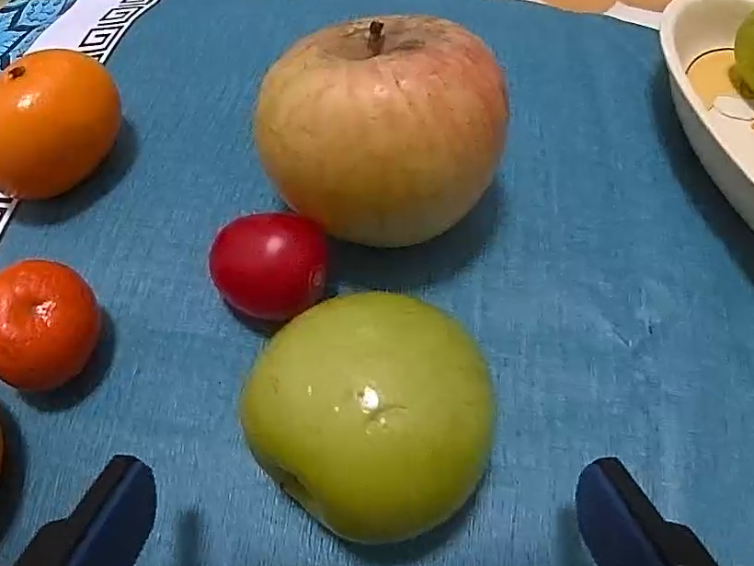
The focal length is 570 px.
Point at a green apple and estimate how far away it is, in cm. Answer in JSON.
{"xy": [369, 416], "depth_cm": 10.3}
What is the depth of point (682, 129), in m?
0.206
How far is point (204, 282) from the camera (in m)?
0.174
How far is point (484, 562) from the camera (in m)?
0.131
